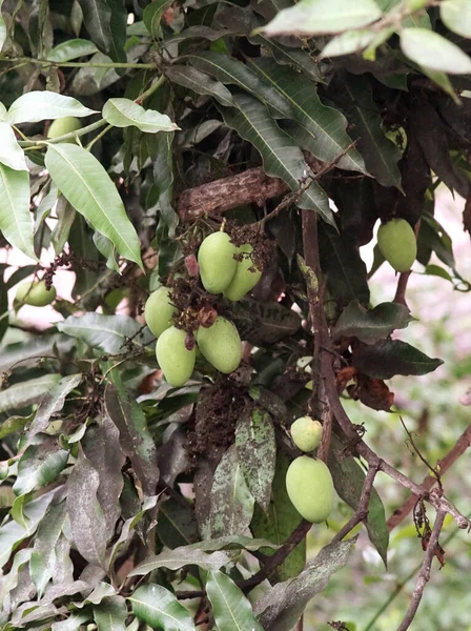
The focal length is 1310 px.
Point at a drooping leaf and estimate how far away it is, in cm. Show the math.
Location: (280, 524)
Edges: (278, 452), (286, 579)
Size in the image = √((286 − 278)² + (579 − 452)²) = 127 px
True size ≈ 19.2 cm
Distance = focal length × true size ÷ size in the image = 1310 × 19.2 ÷ 127 = 198.0 cm
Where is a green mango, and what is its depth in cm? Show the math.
Location: (310, 488)
Edges: (301, 455), (320, 523)
Size in the image = √((320 − 301)² + (523 − 455)²) = 71 px
True size ≈ 9.1 cm
Distance = focal length × true size ÷ size in the image = 1310 × 9.1 ÷ 71 = 167.9 cm
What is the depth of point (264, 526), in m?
1.97
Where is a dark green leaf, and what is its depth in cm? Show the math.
Location: (393, 360)
Edges: (353, 358), (442, 362)
Size in the image = √((442 − 353)² + (362 − 358)²) = 89 px
True size ≈ 12.9 cm
Distance = focal length × true size ÷ size in the image = 1310 × 12.9 ÷ 89 = 189.9 cm
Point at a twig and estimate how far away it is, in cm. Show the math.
Location: (361, 506)
Edges: (335, 543), (377, 464)
Size in the image = √((377 − 335)² + (543 − 464)²) = 89 px
True size ≈ 11.7 cm
Distance = focal length × true size ÷ size in the image = 1310 × 11.7 ÷ 89 = 172.2 cm
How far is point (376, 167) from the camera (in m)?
1.83
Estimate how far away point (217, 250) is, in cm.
167.4
